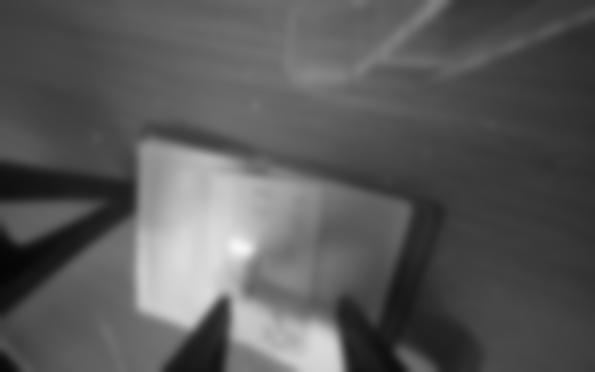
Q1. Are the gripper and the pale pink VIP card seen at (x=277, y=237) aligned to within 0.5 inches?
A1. nope

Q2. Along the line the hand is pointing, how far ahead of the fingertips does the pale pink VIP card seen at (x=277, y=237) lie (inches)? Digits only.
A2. 0.6

